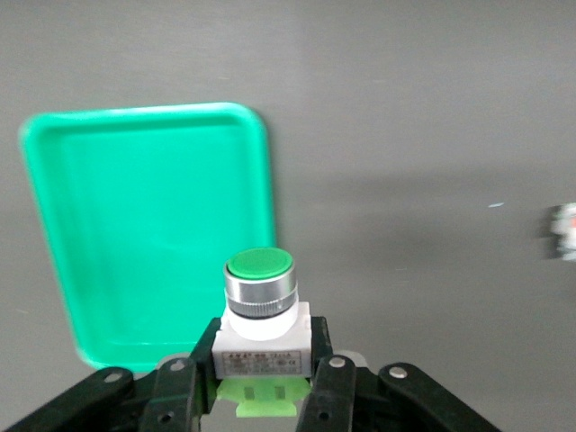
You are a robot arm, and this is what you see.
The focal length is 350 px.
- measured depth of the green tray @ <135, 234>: 17.0 inches
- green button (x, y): <260, 301>
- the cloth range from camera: can't see any cloth
